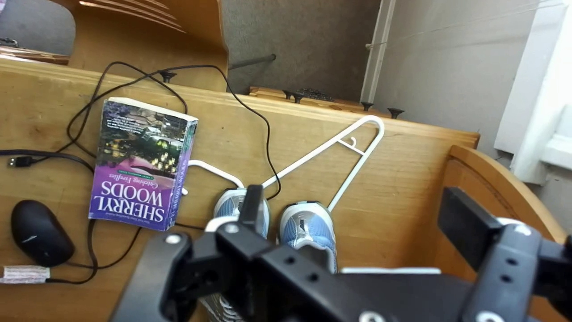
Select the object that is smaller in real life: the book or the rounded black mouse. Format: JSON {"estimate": "rounded black mouse"}
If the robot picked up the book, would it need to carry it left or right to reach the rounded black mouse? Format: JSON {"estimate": "left"}
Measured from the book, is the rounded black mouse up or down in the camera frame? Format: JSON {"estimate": "down"}
